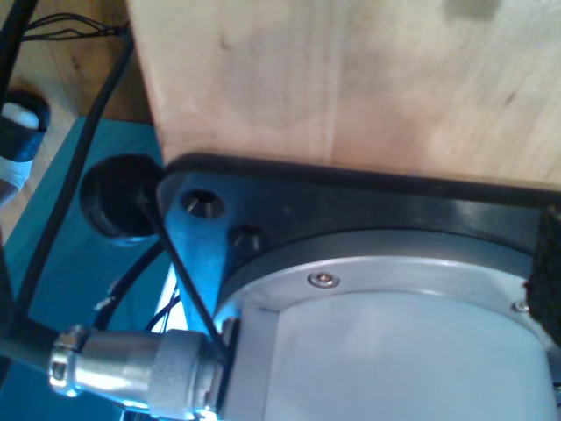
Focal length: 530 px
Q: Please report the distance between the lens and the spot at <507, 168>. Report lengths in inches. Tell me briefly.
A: Somewhere near 4.5 in.
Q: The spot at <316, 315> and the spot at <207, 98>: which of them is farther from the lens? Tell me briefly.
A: The more distant is the spot at <316, 315>.
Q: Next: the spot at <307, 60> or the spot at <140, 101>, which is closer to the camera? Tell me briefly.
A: The spot at <307, 60> is closer to the camera.
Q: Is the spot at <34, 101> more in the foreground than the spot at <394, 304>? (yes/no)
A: No
